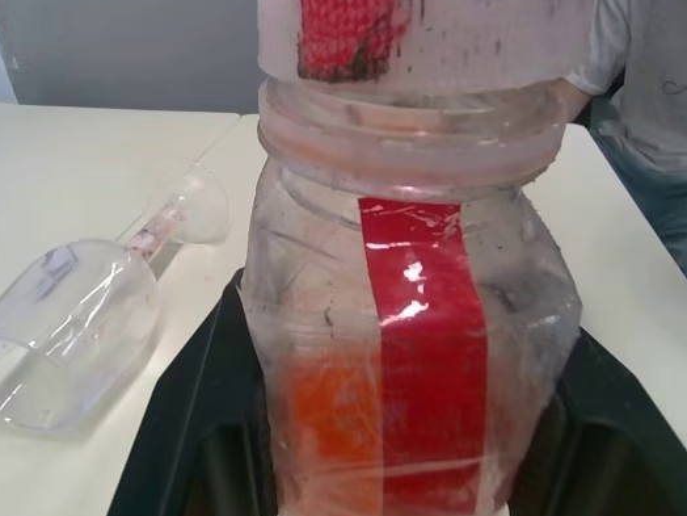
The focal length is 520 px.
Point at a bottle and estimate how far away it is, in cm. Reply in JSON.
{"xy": [418, 433], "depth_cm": 6.0}
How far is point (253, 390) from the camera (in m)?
0.06
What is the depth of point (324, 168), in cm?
6.1
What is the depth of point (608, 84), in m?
1.02
